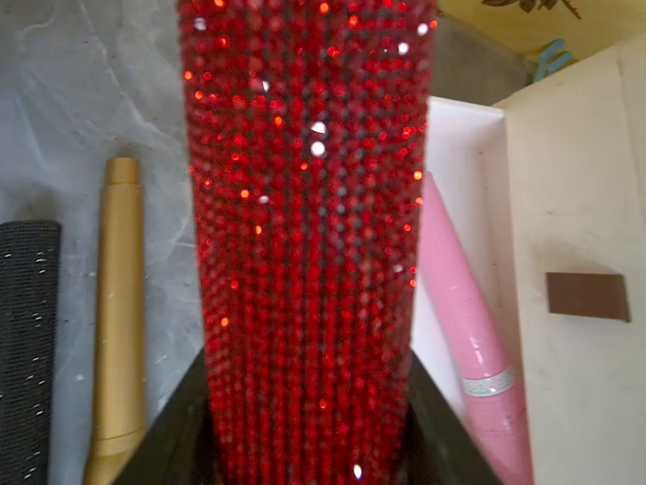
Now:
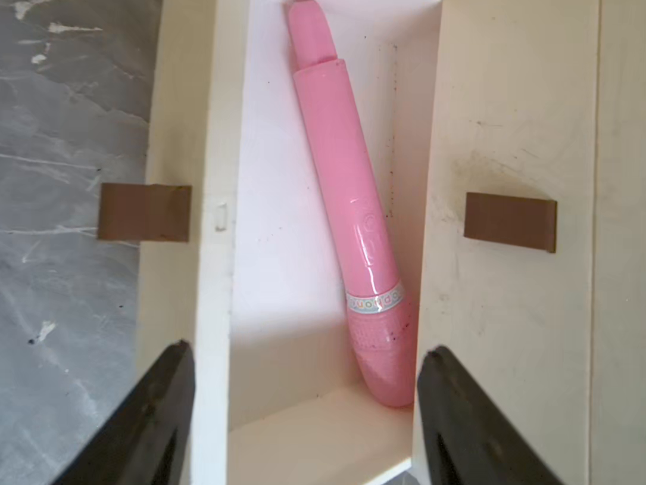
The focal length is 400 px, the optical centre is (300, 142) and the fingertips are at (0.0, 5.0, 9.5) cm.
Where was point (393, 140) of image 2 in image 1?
[491, 234]
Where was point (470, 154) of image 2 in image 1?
[545, 240]
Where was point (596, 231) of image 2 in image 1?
out of view
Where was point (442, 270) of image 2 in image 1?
[538, 347]
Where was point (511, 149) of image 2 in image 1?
[578, 232]
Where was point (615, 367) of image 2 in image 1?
out of view
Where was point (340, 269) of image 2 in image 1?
[453, 354]
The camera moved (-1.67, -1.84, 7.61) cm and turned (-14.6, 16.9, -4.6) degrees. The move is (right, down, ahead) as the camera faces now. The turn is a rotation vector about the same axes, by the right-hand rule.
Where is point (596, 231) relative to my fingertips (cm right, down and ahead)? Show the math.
Same point in image 1: out of view, so can't triangulate
Estimated depth ≈ 15.6 cm
Right of the camera ≈ 11.6 cm
Down from the camera ≈ 3.3 cm
From the fingertips = (right, down, depth) − fingertips = (11.6, 3.3, 15.6) − (0.0, 5.0, 9.5) = (11.6, -1.7, 6.1) cm
Is that point where the fingertips would close? no
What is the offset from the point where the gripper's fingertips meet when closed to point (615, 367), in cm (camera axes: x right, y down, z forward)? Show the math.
Same point in image 1: out of view, so can't triangulate
Estimated depth ≈ 14.5 cm
Right of the camera ≈ 11.5 cm
Down from the camera ≈ 7.7 cm
From the fingertips = (right, down, depth) − fingertips = (11.5, 7.7, 14.5) − (0.0, 5.0, 9.5) = (11.5, 2.7, 5.0) cm
Is that point where the fingertips would close? no
